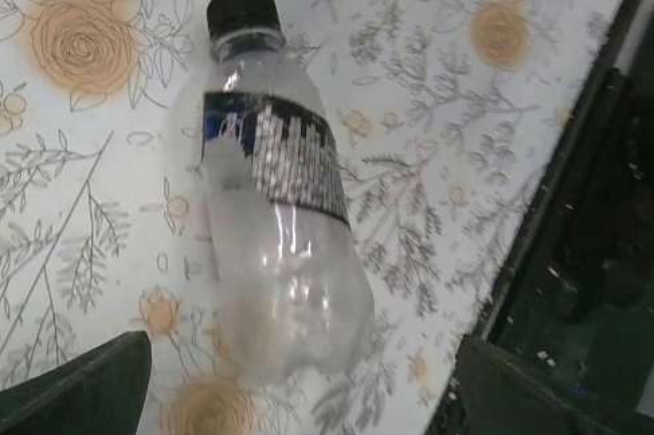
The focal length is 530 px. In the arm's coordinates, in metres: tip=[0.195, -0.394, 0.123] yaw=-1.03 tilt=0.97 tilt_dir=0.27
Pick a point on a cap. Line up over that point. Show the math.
Cap: pixel (243, 7)
Where the gripper would land: (255, 337)
Offset right in the image ≈ -0.005 m
Offset up in the image ≈ 0.130 m
Image right, in the arm's axes = (cos(yaw), sin(yaw)) = (cos(-1.03), sin(-1.03)) = (0.515, -0.857)
Image up, in the arm's axes = (-sin(yaw), cos(yaw)) = (0.857, 0.515)
Move = offset right * image right + offset up * image up = -0.005 * (0.515, -0.857) + 0.130 * (0.857, 0.515) = (0.109, 0.071) m
Target = tip + move = (0.195, -0.394) + (0.109, 0.071) = (0.304, -0.323) m
Length of the move = sqrt(0.109^2 + 0.071^2) = 0.130 m
Already lined up (within 0.02 m)? 0.130 >= 0.02, so no
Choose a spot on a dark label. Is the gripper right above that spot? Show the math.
Dark label: pixel (288, 141)
Where the gripper would land: (255, 337)
Offset right in the image ≈ 0.008 m
Offset up in the image ≈ 0.071 m
Image right, in the arm's axes = (cos(yaw), sin(yaw)) = (cos(-1.03), sin(-1.03)) = (0.515, -0.857)
Image up, in the arm's axes = (-sin(yaw), cos(yaw)) = (0.857, 0.515)
Move = offset right * image right + offset up * image up = 0.008 * (0.515, -0.857) + 0.071 * (0.857, 0.515) = (0.065, 0.030) m
Target = tip + move = (0.195, -0.394) + (0.065, 0.030) = (0.260, -0.364) m
Length of the move = sqrt(0.065^2 + 0.030^2) = 0.072 m
Lined up (within 0.02 m)? 0.072 >= 0.02, so no
